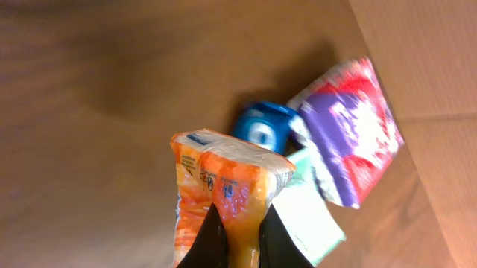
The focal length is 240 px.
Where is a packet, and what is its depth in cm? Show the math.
Position in the image: (352, 131)
Endpoints: (323, 76), (370, 189)
Size in pixels = √((370 - 323)² + (189 - 76)²) = 122 px
Real size ≈ 14.0 cm
Depth = focal length · real size / size in pixels = 240 · 14.0 / 122 = 27.5 cm
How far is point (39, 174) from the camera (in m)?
0.177
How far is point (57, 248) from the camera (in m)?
0.180
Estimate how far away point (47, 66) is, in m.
0.182
